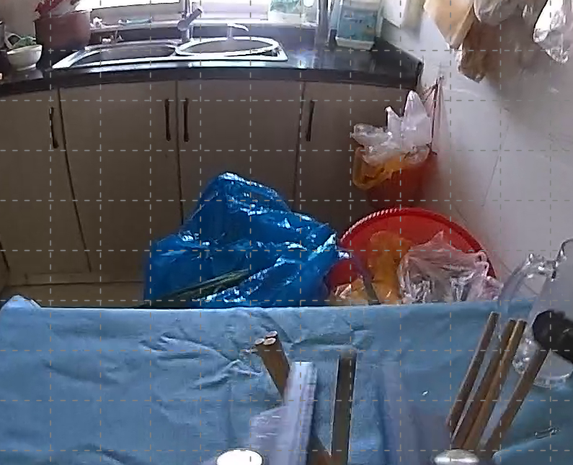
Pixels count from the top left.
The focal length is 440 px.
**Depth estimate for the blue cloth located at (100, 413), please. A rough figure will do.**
approximately 0.4 m

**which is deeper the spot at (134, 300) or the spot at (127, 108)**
the spot at (134, 300)

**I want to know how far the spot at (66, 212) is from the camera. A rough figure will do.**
approximately 1.4 m

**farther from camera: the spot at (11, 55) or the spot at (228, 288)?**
the spot at (11, 55)

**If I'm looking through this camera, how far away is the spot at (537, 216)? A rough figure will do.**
approximately 0.7 m

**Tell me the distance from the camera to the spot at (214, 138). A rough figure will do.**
approximately 1.3 m

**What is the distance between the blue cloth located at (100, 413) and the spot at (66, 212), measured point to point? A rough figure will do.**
approximately 1.2 m

